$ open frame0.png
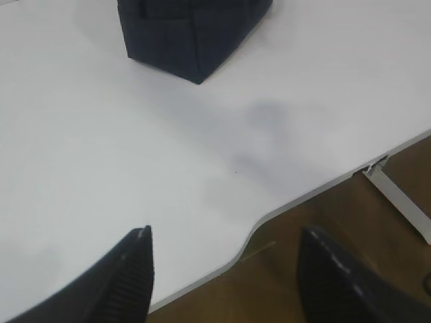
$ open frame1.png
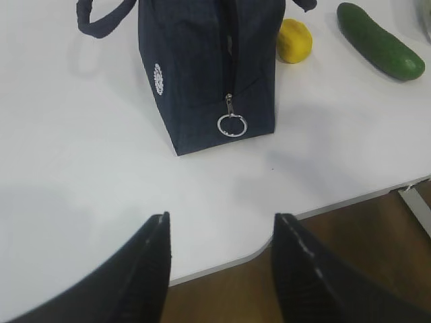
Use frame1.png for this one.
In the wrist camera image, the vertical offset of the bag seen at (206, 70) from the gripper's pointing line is 40 mm up.
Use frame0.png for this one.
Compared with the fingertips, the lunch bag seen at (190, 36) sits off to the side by 40 mm left.
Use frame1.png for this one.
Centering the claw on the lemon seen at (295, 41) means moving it 93 mm right and 58 mm up.
